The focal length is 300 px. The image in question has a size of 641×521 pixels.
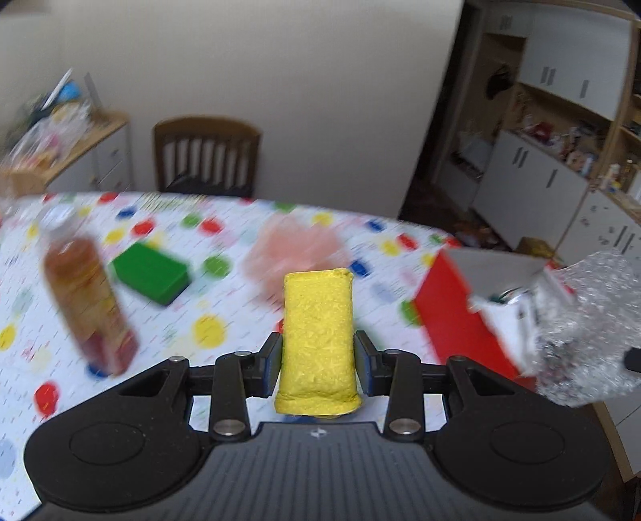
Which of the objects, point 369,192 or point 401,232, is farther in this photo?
point 369,192

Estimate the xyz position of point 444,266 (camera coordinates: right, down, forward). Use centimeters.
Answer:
(16.2, -0.1, 36.3)

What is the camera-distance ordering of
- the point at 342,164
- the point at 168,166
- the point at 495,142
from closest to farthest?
the point at 168,166 → the point at 342,164 → the point at 495,142

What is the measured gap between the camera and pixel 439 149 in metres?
2.79

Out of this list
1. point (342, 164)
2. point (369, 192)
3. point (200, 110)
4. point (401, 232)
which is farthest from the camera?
point (369, 192)

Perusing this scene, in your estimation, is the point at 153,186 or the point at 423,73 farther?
the point at 153,186

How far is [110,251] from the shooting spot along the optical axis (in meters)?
0.40

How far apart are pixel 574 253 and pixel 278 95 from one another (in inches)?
74.52

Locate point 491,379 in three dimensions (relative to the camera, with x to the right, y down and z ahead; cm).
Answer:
(5.3, 3.4, 7.5)

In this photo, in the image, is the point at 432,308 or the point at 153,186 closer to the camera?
the point at 432,308

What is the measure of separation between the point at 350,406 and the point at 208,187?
109.8 cm

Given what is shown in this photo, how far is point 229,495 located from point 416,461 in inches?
1.35

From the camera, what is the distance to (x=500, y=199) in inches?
80.71

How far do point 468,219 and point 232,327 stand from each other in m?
2.64

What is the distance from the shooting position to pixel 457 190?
103.66 inches

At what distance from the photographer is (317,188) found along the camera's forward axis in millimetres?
1292

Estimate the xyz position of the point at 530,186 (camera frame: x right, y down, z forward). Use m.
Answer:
(1.551, -0.590, 1.735)

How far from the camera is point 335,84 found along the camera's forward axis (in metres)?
1.00

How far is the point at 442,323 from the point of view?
0.36 metres

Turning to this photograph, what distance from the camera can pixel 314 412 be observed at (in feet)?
0.42

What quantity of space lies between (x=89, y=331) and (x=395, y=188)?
4.434ft

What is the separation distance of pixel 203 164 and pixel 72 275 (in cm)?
104.8

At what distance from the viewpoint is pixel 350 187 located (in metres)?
1.31
